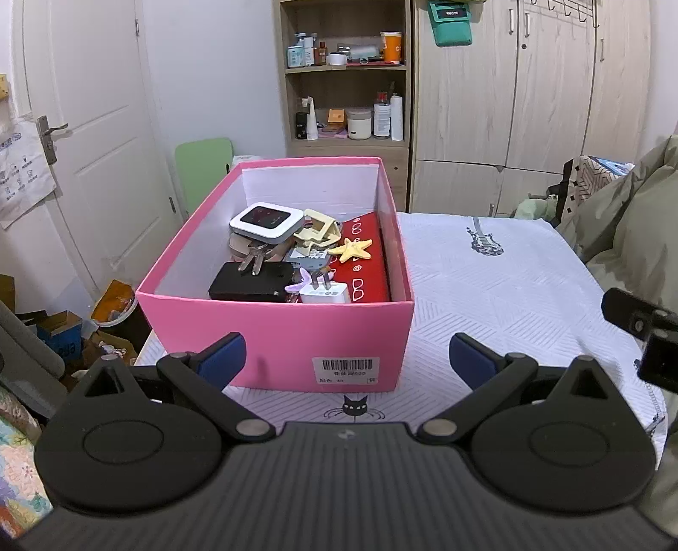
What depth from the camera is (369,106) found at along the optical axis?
1.29m

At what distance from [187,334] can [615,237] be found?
2.065 ft

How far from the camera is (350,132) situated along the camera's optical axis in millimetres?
1196

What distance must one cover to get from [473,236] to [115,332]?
125.0cm

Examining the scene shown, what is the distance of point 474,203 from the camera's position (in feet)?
4.06

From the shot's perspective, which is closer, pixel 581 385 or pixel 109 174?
pixel 581 385

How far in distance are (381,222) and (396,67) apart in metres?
0.92

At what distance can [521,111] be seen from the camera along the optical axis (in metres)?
0.95

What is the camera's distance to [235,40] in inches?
46.45

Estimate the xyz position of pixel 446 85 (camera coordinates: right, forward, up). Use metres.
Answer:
(0.384, 0.949, 0.675)

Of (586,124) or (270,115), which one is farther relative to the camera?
(270,115)

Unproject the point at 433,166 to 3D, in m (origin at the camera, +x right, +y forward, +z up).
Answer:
(0.369, 1.164, 0.424)

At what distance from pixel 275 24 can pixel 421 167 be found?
0.82 m

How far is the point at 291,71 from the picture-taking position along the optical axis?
1.03m

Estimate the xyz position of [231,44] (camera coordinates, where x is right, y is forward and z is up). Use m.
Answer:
(-0.535, 1.195, 1.119)

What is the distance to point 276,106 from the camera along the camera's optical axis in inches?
55.43

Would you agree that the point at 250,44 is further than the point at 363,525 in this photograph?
Yes

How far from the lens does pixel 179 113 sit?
56.31 inches

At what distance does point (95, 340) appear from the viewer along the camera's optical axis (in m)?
1.01

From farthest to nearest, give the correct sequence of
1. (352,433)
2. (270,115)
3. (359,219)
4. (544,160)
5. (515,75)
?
(270,115) → (544,160) → (515,75) → (359,219) → (352,433)

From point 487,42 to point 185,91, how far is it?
146.8cm

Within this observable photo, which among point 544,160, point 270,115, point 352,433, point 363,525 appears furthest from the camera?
point 270,115

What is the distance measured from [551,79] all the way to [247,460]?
4.514ft
